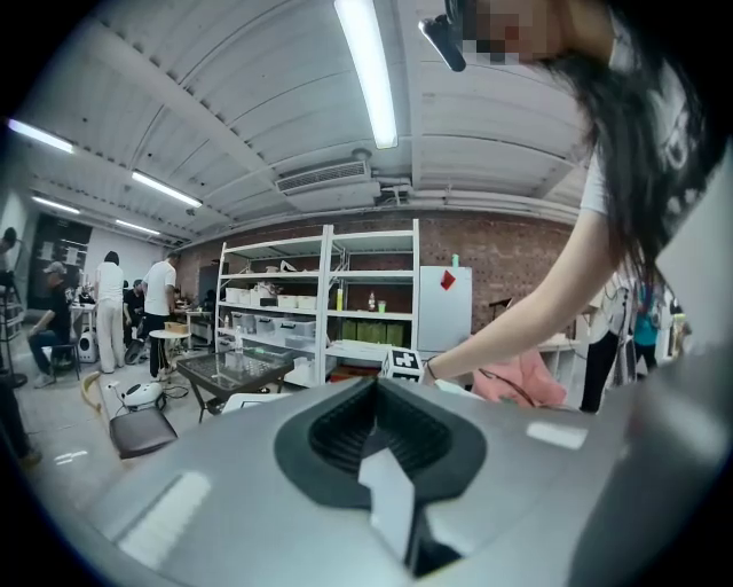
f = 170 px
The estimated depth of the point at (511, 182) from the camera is 6.1 feet.
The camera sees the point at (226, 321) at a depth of 7.6 feet.
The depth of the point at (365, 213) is 8.4 feet.
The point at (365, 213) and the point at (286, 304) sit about 5.8 feet from each other.
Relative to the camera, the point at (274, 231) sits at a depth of 9.7 feet.
